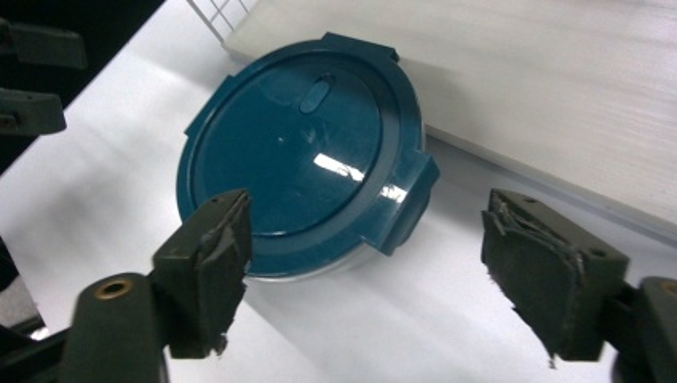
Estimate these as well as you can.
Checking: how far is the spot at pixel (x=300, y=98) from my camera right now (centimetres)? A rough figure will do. It's roughly 20 centimetres from the lens.
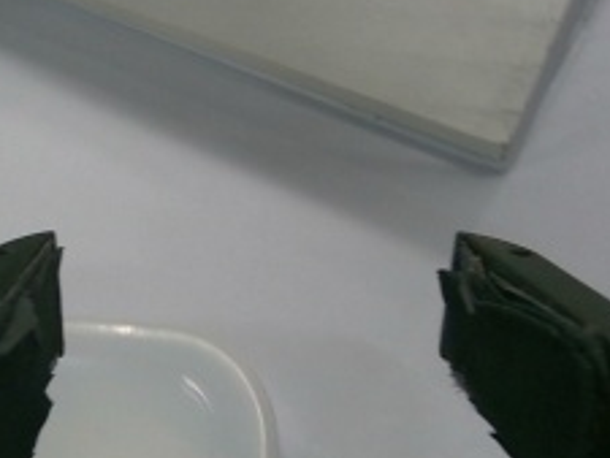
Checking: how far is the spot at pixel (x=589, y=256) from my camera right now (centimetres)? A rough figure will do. It's roughly 23 centimetres from the lens.
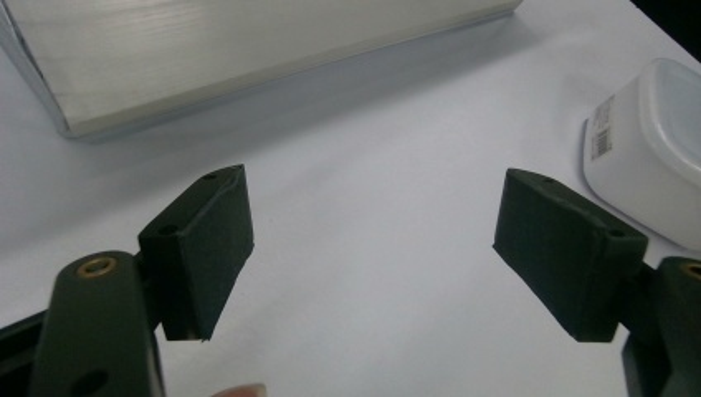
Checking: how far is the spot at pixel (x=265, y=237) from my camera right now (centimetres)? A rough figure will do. It's roughly 19 centimetres from the lens.
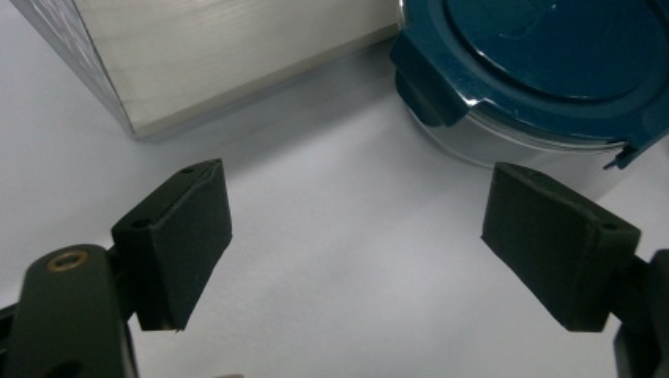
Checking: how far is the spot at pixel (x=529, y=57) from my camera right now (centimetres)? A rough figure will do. It's roughly 16 centimetres from the lens.
